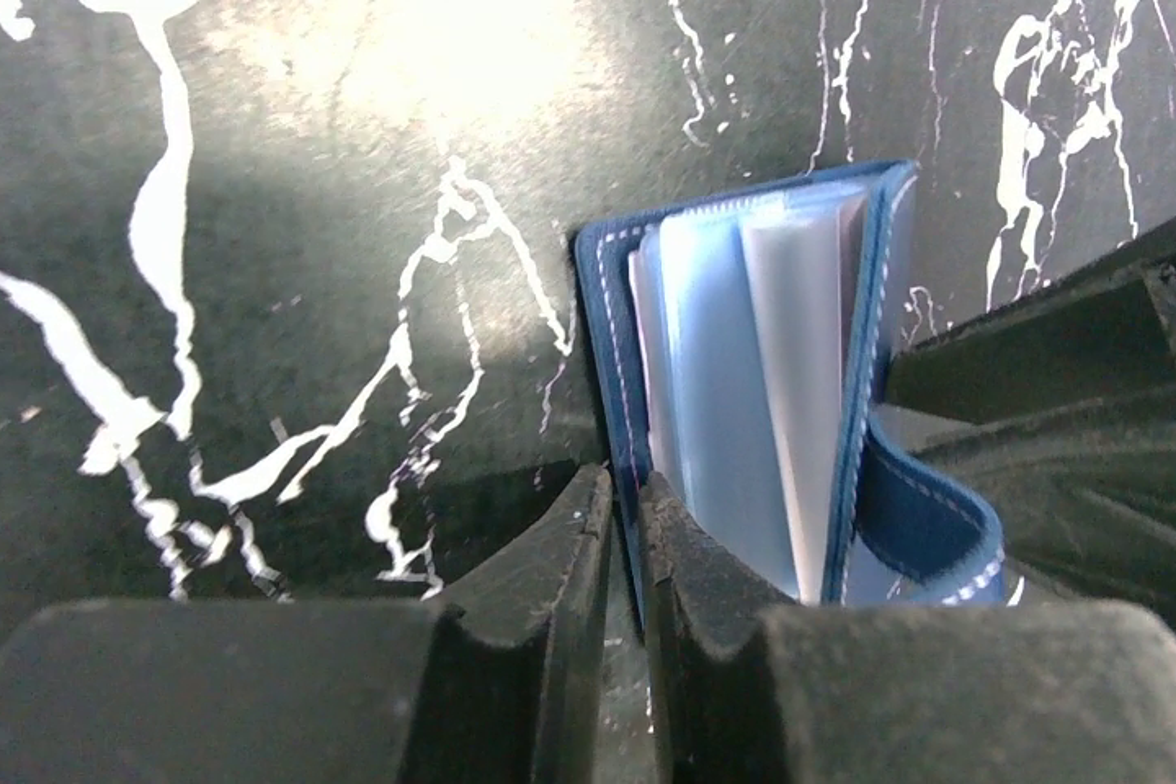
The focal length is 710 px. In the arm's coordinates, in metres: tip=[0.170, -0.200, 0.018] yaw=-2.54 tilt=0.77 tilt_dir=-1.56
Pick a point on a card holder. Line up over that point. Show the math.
Card holder: at (753, 378)
Where the gripper would land: (616, 479)
Gap right in the picture ≈ 0.027 m
Gap up in the picture ≈ 0.022 m
Picture right, in the arm's axes = (cos(yaw), sin(yaw)) = (cos(-2.54), sin(-2.54)) = (-0.824, -0.566)
Picture up, in the arm's axes = (-sin(yaw), cos(yaw)) = (0.566, -0.824)
Move = gap right * picture right + gap up * picture up = 0.027 * (-0.824, -0.566) + 0.022 * (0.566, -0.824) = (-0.010, -0.033) m
Target = tip + move = (0.170, -0.200) + (-0.010, -0.033) = (0.160, -0.233) m
Distance to move = sqrt((-0.010)^2 + (-0.033)^2) = 0.034 m
Lined up before moving (within 0.02 m)? 0.034 >= 0.02, so no
